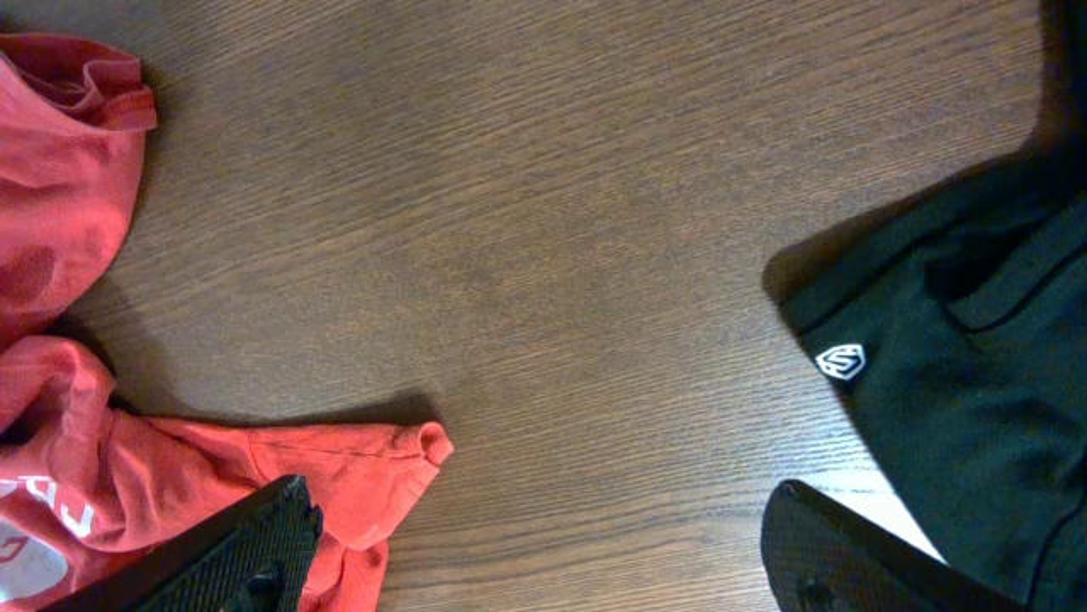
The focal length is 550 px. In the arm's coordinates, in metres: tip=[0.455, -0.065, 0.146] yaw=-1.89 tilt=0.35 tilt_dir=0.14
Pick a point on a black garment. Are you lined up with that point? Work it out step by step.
Black garment: pixel (957, 291)
Where the gripper would land: (595, 344)
Error right in the picture ≈ 0.136 m
Error up in the picture ≈ 0.028 m
Picture right, in the arm's axes = (cos(yaw), sin(yaw)) = (cos(-1.89), sin(-1.89)) = (-0.314, -0.949)
Picture up, in the arm's axes = (-sin(yaw), cos(yaw)) = (0.949, -0.314)
Move = error right × picture right + error up × picture up = 0.136 × (-0.314, -0.949) + 0.028 × (0.949, -0.314) = (-0.016, -0.138) m
New position = tip + move = (0.455, -0.065) + (-0.016, -0.138) = (0.439, -0.203) m
Length of the move = √((-0.016)² + (-0.138)²) = 0.139 m
Lined up (within 0.02 m)? 0.139 ≥ 0.02, so no
